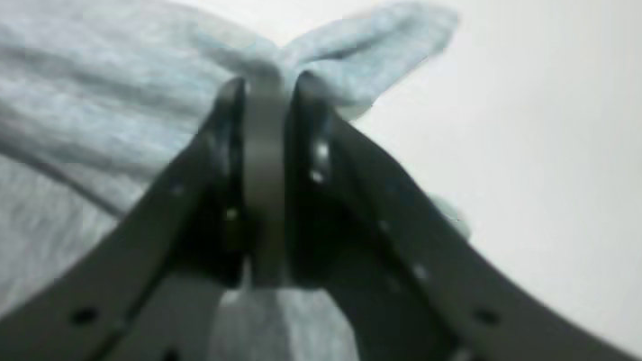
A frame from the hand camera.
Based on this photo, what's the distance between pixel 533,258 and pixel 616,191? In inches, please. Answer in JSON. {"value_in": 2.1}
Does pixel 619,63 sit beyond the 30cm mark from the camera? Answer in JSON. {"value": false}
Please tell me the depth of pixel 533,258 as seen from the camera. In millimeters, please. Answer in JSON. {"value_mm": 226}
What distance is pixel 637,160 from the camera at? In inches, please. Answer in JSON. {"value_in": 9.4}
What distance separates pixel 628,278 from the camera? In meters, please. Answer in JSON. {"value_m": 0.238}
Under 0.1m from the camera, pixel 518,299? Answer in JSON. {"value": true}
